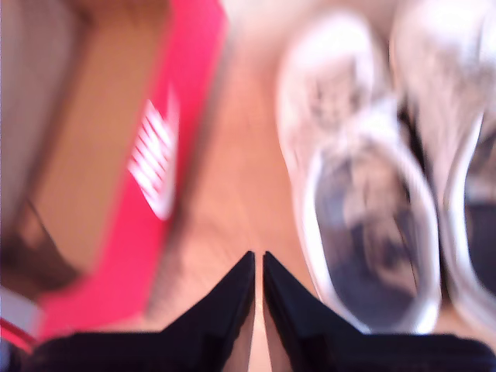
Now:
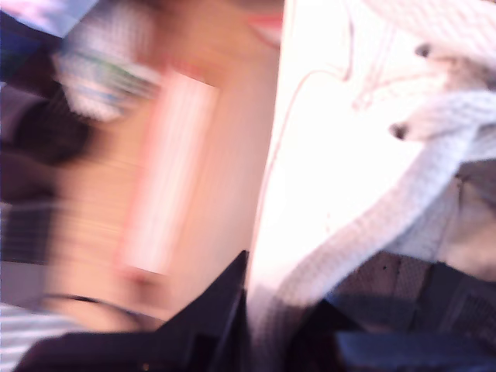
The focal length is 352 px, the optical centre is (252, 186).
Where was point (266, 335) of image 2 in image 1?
moved
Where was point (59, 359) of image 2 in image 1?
on the gripper
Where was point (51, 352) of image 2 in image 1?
on the gripper
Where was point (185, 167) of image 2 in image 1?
out of view
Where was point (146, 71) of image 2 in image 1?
out of view
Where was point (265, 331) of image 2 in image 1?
moved
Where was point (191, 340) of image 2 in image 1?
on the gripper
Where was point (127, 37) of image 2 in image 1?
out of view
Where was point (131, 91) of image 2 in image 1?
out of view
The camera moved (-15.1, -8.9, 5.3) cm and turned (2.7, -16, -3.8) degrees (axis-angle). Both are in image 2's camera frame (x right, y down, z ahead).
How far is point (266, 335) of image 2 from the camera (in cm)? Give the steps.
Same point in image 1: it moved, so can't triangulate
Depth ~ 9.0 cm
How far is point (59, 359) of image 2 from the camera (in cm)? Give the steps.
Same point in image 1: it moves with the camera, so can't triangulate
Depth ~ 5.2 cm
